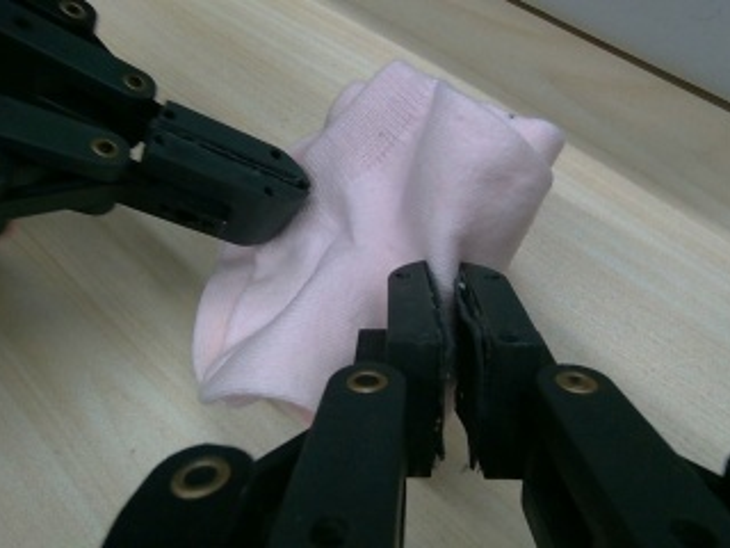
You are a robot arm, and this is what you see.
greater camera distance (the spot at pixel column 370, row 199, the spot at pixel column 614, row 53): the spot at pixel column 614, row 53
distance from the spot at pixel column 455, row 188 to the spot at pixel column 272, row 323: 4.5cm
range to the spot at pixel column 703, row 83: 15.5cm
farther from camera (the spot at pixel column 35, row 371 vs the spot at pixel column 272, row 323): the spot at pixel column 35, row 371
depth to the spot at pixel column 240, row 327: 11.2cm
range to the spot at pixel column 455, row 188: 8.5cm
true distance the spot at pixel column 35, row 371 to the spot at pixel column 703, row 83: 23.5cm
